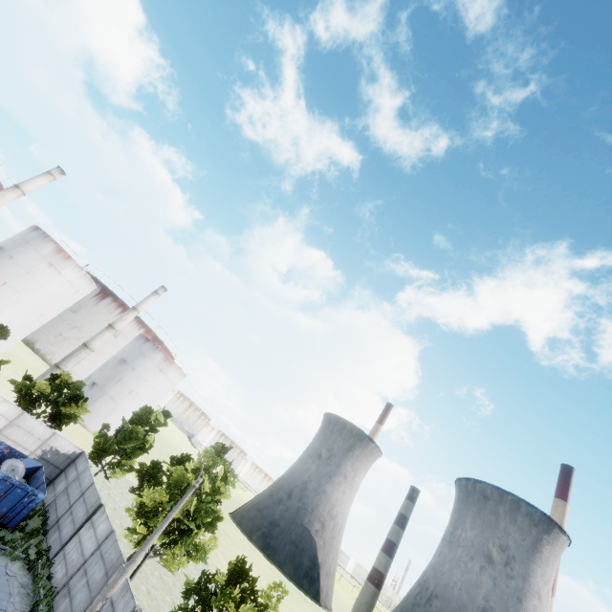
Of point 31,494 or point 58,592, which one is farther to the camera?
point 31,494

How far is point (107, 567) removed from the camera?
16516mm

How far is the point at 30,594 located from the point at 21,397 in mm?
17028

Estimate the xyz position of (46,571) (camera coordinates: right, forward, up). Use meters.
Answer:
(-15.27, 18.00, -15.61)

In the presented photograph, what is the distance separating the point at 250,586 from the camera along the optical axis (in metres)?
16.5

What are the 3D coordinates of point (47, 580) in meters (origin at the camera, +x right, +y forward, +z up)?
(-14.74, 17.44, -15.67)

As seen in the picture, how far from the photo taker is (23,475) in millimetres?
20734

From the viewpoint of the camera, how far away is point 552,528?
6712 centimetres

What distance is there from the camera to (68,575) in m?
17.3

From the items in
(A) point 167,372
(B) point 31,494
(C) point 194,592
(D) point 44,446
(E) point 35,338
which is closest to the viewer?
(C) point 194,592

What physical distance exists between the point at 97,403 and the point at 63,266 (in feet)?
77.9

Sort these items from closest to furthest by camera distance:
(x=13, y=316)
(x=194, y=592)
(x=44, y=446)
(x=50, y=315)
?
(x=194, y=592), (x=44, y=446), (x=13, y=316), (x=50, y=315)

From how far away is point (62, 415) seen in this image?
2870 cm

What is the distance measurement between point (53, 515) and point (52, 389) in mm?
10945

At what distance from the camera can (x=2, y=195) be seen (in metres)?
44.1

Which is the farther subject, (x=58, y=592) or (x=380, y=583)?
(x=380, y=583)

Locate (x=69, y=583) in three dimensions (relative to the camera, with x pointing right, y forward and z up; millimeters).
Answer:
(-13016, 16828, -15277)

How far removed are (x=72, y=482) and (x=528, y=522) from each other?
87.1 meters

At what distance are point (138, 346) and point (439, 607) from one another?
79.4 m

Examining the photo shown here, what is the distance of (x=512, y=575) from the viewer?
6256 cm

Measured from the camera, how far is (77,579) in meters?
16.8

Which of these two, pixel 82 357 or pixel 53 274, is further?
pixel 82 357

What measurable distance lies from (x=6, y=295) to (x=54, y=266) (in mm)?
7067
